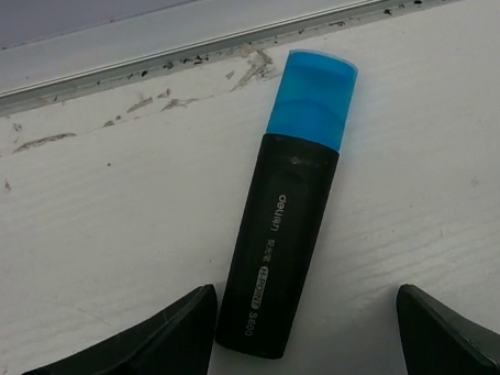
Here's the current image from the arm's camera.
Laterally, the black highlighter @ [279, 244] lies away from the gripper tips by 0.008 metres to the left.
The metal strip lies ahead of the gripper tips, along the gripper axis, by 0.094 metres.
The left/right displacement of the metal strip relative to the tool tip is 0.011 metres to the left.
